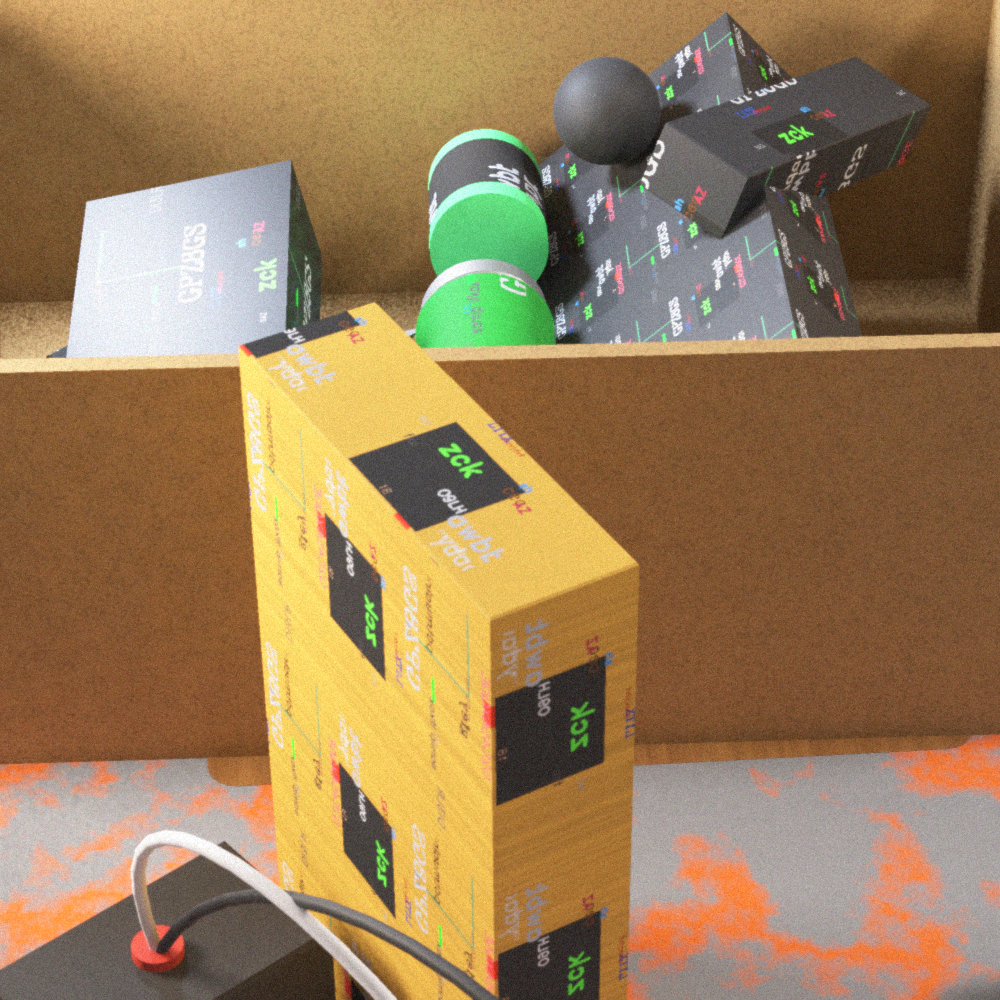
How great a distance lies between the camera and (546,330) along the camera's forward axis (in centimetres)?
135.2

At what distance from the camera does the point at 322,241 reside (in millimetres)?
1600

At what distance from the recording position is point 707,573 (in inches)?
49.41

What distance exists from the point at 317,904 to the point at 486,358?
0.329m

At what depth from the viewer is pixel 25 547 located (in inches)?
48.51

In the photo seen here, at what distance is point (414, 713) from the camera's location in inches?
38.79

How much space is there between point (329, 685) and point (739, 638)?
0.282m

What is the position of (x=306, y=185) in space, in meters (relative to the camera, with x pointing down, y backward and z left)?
(-0.176, -1.577, 0.108)

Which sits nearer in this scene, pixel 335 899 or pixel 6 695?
pixel 335 899

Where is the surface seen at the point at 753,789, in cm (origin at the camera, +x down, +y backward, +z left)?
(13.3, -129.1, -11.6)

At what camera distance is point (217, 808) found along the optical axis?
128.3cm

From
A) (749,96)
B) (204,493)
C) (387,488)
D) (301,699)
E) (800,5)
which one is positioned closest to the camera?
(387,488)

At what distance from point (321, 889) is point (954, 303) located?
63.3 cm

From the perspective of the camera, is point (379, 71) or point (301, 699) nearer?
point (301, 699)

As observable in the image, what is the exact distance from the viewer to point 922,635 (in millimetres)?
1281

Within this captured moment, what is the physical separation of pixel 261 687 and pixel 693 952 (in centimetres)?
23.4

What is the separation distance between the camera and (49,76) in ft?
5.020

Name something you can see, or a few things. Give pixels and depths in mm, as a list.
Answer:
- bottle (487, 203): 1413 mm
